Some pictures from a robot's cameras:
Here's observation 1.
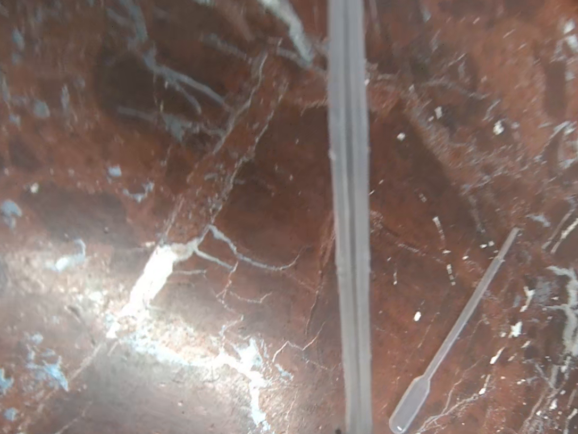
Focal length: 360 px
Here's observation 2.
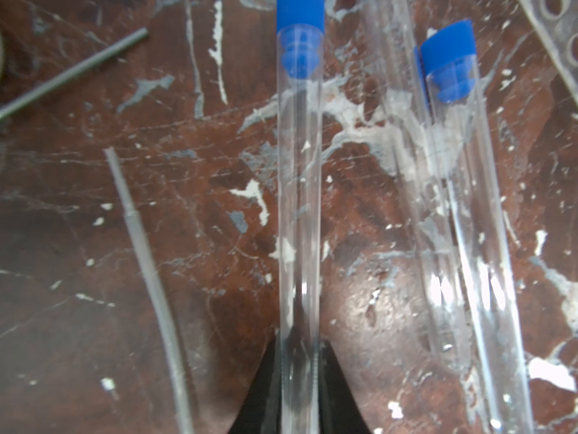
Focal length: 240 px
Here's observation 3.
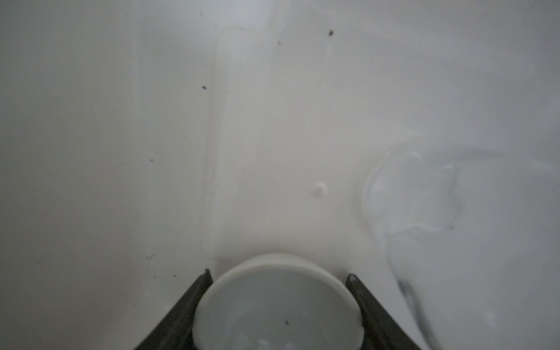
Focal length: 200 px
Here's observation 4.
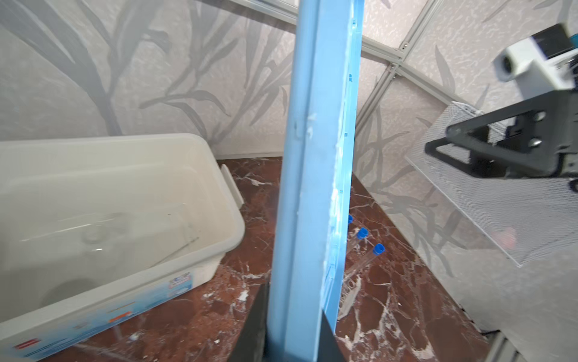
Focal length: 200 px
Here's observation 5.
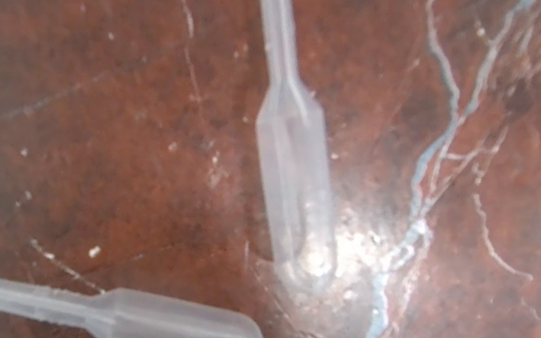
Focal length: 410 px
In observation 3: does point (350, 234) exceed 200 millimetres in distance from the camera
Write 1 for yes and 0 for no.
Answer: 0
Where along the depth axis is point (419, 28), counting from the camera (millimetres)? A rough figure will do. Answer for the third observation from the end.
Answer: around 63 millimetres
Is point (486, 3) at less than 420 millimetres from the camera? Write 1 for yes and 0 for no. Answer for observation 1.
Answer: 1
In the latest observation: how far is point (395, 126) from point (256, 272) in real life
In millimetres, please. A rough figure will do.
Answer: around 38 millimetres
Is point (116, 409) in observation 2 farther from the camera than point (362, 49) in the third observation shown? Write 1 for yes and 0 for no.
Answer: 1
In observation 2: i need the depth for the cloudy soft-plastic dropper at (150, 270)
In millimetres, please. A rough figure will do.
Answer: around 94 millimetres
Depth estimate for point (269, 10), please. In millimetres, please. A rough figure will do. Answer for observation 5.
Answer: around 78 millimetres
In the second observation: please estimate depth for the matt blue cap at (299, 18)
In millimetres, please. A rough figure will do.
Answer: around 73 millimetres
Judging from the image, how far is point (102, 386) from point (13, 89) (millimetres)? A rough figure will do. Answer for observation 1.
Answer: around 116 millimetres
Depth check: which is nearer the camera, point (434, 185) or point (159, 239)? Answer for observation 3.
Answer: point (434, 185)
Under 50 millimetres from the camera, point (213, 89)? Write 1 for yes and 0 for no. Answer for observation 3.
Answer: 0
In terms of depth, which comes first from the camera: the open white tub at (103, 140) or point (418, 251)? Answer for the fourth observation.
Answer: the open white tub at (103, 140)
